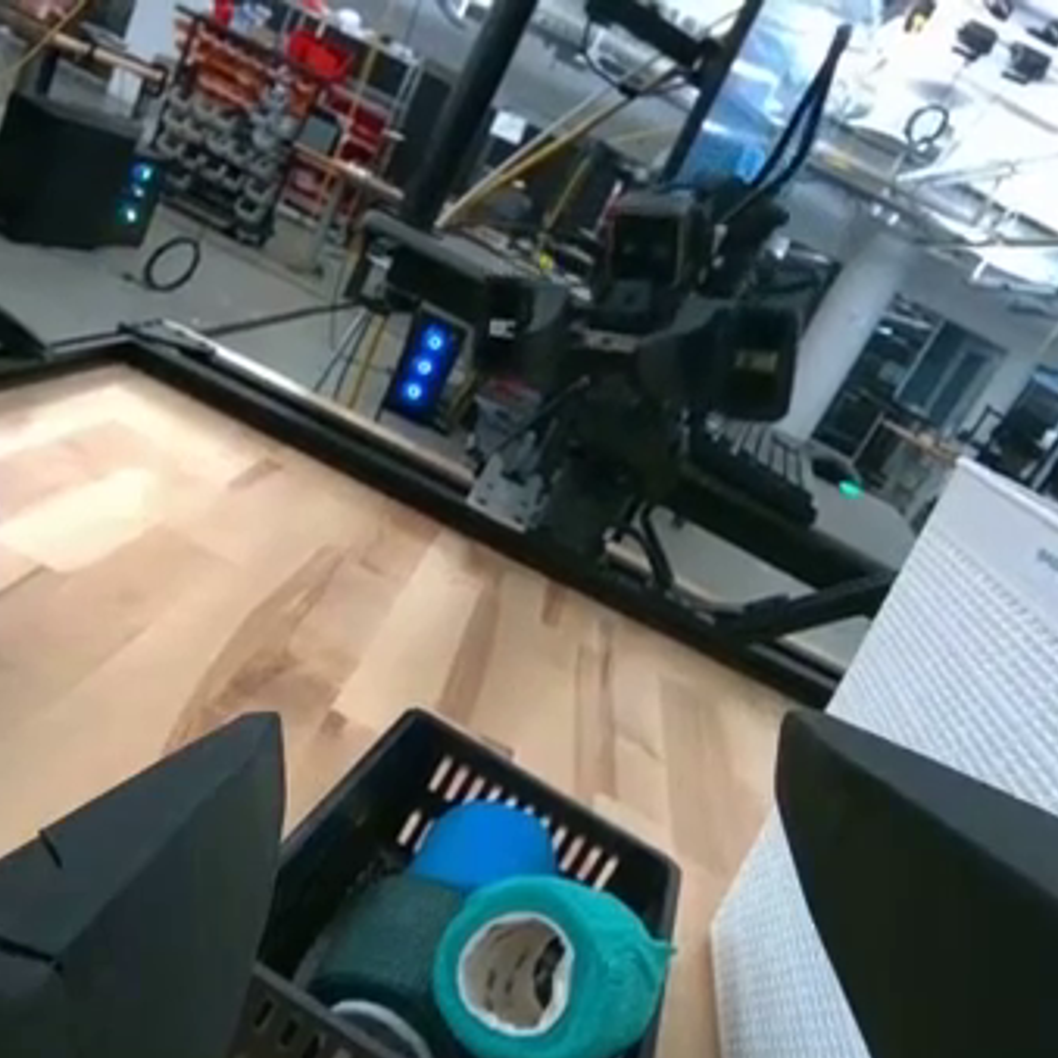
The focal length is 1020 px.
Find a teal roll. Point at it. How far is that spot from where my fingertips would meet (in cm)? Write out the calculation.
Where the fingertips would meet: pixel (543, 748), depth ≈ 11.0 cm
Teal roll: pixel (553, 962), depth ≈ 26.2 cm
Forward = object depth - fingertip depth = 26.2 - 11.0 = 15.2 cm
Right of the fingertips ≈ 1.7 cm
Down from the fingertips ≈ 8.2 cm
Distance = sqrt(forward^2 + right^2 + down^2) = sqrt(15.2^2 + 1.7^2 + 8.2^2) = 17.4 cm
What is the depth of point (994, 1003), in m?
0.07
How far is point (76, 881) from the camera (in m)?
0.07
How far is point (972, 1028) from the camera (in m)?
0.07
